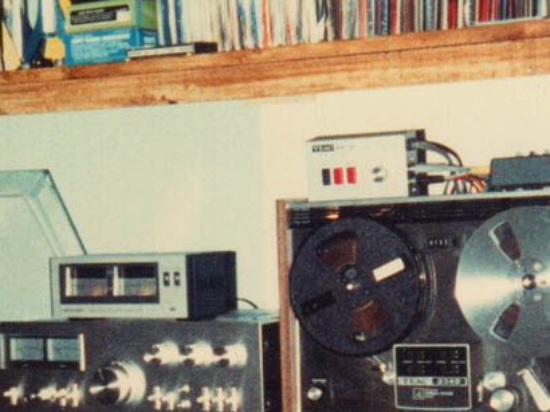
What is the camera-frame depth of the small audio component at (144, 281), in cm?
219.9
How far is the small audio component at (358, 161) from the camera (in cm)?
201.4
